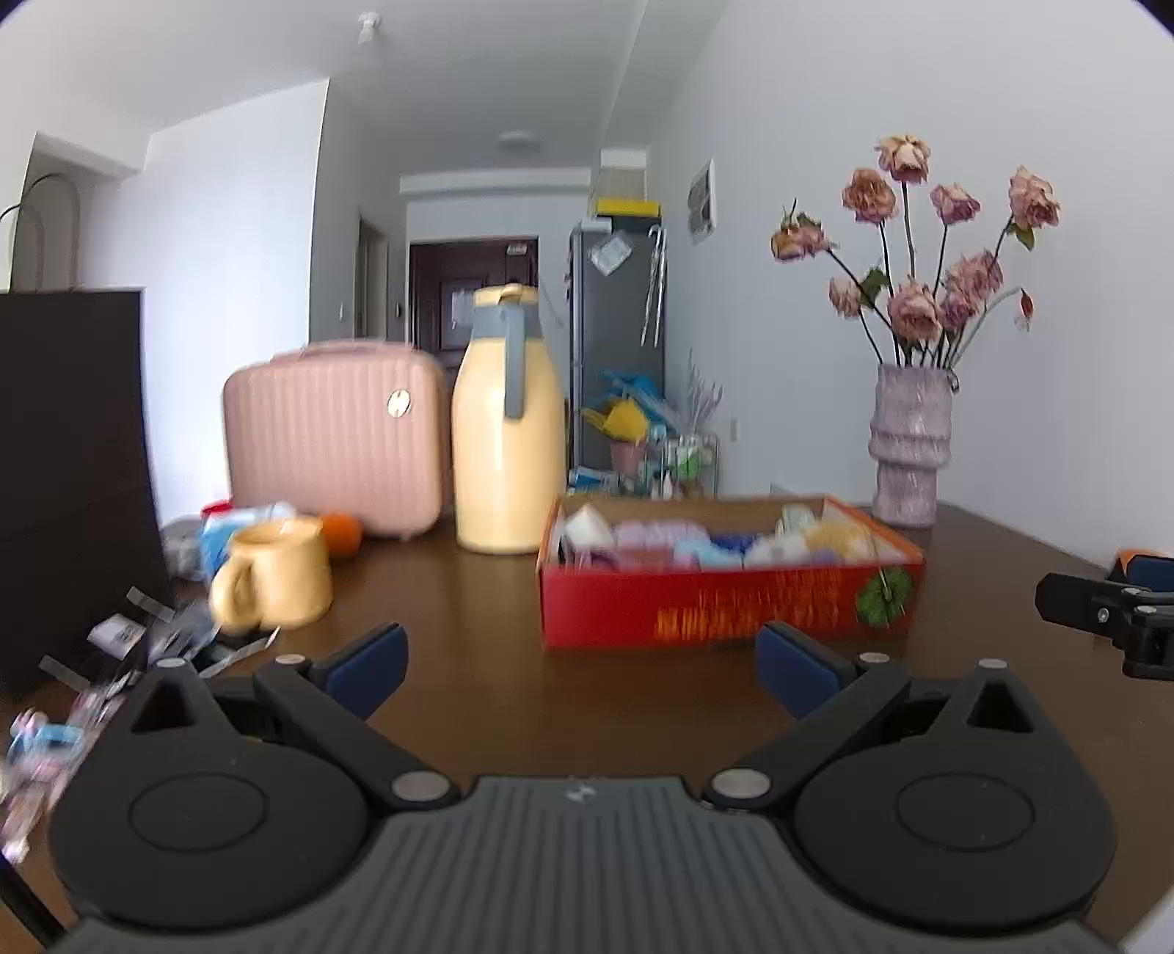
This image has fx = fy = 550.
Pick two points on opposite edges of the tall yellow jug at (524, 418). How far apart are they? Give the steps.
True span ~ 12.8 cm
Opposite edges: (453, 421), (564, 417)
Span in the image = sqrt((564 - 453)**2 + (421 - 417)**2) = 111 px
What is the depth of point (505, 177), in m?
4.035
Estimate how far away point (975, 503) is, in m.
0.787
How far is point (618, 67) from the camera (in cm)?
229.5
